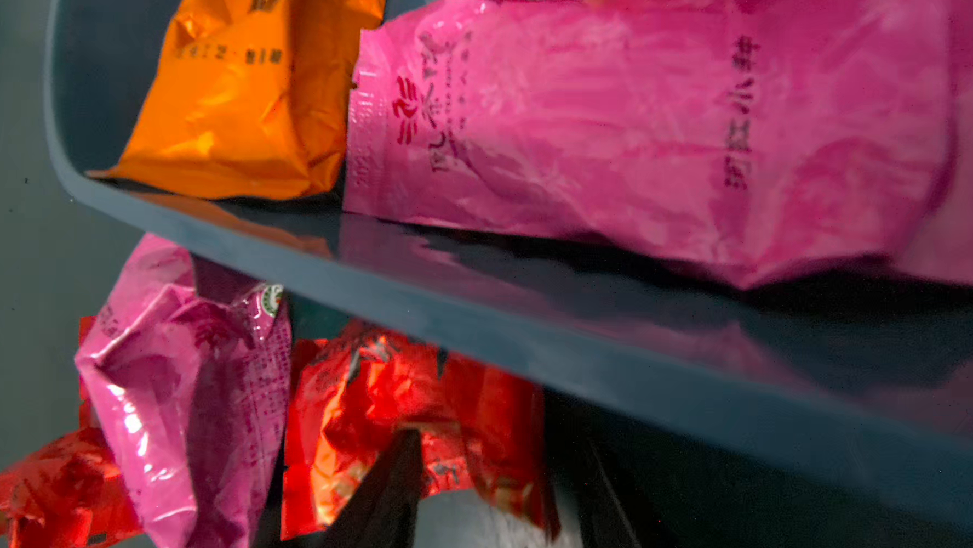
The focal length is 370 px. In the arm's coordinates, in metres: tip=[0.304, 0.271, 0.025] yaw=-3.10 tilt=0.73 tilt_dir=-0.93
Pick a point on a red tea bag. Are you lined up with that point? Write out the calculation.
Red tea bag: pixel (407, 408)
Where the gripper would land, going straight down: (481, 460)
Offset right in the image ≈ -0.012 m
Offset up in the image ≈ 0.014 m
Image right, in the arm's axes = (cos(yaw), sin(yaw)) = (cos(-3.10), sin(-3.10)) = (-0.999, -0.042)
Image up, in the arm's axes = (-sin(yaw), cos(yaw)) = (0.042, -0.999)
Move = offset right × image right + offset up × image up = -0.012 × (-0.999, -0.042) + 0.014 × (0.042, -0.999) = (0.013, -0.013) m
Target = tip + move = (0.304, 0.271) + (0.013, -0.013) = (0.317, 0.258) m
Length of the move = √(0.013² + (-0.013)²) = 0.018 m
Lined up (within 0.02 m)? 0.018 < 0.02, so yes
